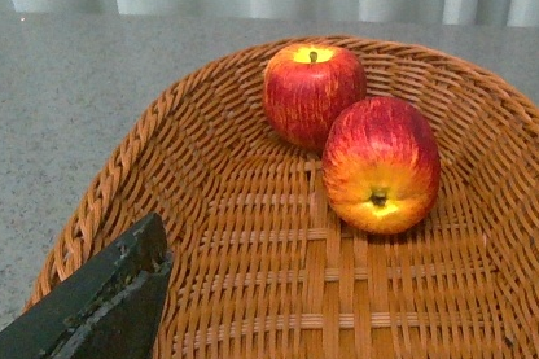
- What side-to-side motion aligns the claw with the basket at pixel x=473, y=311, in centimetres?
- 6.0 centimetres right or so.
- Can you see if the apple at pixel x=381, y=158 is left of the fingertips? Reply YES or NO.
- NO
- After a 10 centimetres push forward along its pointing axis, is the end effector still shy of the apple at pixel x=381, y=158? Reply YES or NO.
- YES
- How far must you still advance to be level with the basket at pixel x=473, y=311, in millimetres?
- About 88 millimetres.
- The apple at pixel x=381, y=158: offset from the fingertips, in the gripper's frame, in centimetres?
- Go 1.7 centimetres right, 8.4 centimetres down and 13.5 centimetres forward.
